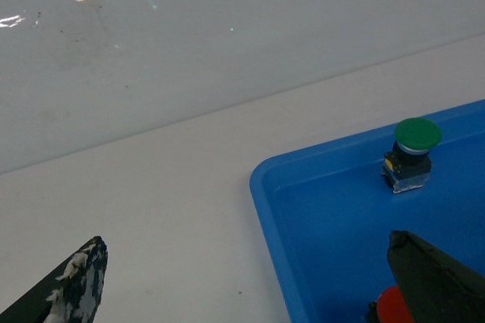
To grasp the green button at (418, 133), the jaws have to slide right.
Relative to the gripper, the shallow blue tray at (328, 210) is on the right.
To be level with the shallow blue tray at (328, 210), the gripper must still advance twenty-one centimetres.
